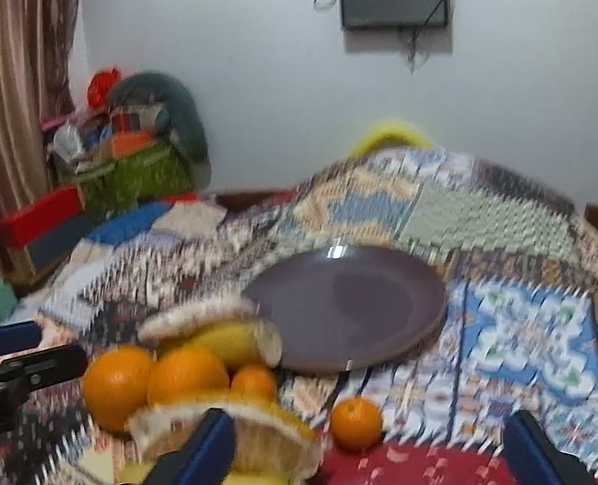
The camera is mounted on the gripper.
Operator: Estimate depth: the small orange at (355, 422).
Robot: ~0.21 meters.
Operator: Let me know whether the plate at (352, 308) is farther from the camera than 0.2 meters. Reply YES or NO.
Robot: YES.
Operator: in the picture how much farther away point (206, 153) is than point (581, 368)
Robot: ~1.56 meters.
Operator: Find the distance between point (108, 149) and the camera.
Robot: ~1.50 meters.
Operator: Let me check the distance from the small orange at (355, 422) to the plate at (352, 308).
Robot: ~0.15 meters.
